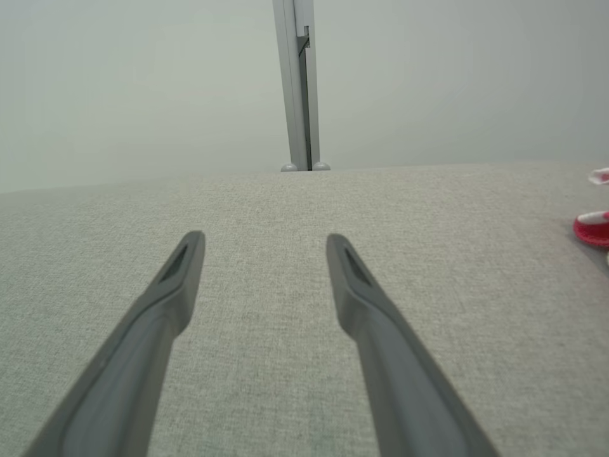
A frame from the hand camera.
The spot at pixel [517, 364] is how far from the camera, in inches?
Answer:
Depth: 6.7 inches.
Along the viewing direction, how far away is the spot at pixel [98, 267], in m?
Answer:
It's 0.250 meters away.
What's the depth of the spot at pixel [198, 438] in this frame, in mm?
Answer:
The camera is 146 millimeters from the spot at pixel [198, 438].
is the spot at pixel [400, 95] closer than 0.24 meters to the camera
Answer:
No
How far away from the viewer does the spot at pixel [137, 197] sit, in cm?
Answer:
Somewhere near 36.8 centimeters.
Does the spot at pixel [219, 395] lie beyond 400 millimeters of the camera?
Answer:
No
